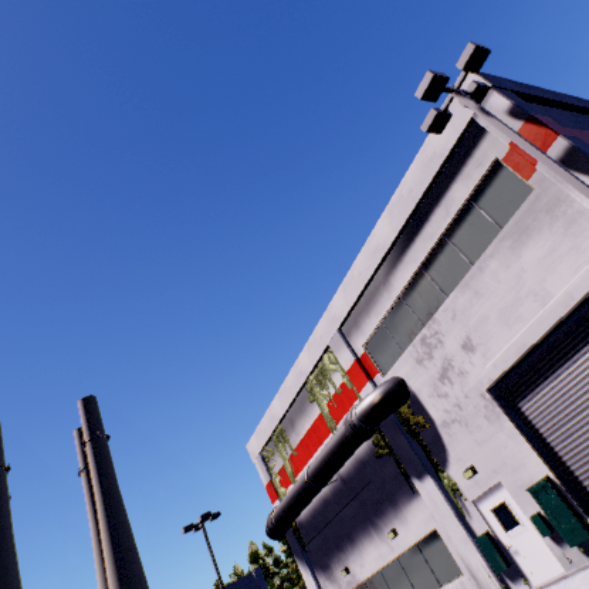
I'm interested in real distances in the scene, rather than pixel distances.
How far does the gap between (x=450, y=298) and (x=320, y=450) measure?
35.7 ft

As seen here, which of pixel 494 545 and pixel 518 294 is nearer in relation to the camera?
pixel 518 294

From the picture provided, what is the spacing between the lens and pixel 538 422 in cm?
1308

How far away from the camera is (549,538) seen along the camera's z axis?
13122mm

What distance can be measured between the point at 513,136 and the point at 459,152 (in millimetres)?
3389

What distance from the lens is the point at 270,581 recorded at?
248ft

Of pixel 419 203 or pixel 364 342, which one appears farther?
pixel 364 342

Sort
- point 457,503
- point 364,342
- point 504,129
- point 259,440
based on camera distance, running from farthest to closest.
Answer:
point 259,440 → point 364,342 → point 457,503 → point 504,129

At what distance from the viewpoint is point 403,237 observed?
1568 cm

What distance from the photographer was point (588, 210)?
1061cm

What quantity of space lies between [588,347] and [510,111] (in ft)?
21.3

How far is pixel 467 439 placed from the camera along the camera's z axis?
48.8ft

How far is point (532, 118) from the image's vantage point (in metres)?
11.0

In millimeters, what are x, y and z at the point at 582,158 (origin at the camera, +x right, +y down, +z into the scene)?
(6988, -3298, 10281)

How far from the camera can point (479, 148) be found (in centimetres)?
1268

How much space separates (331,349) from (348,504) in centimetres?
661

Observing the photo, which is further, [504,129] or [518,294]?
[518,294]

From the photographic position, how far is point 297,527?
2460 centimetres

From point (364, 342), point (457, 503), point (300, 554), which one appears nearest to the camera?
point (457, 503)

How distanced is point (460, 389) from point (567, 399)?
3187 millimetres

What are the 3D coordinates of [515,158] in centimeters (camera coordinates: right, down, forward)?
(615, -377, 1184)

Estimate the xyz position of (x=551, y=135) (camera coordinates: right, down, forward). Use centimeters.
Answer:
(655, -404, 1076)

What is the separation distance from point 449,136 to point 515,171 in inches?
92.0
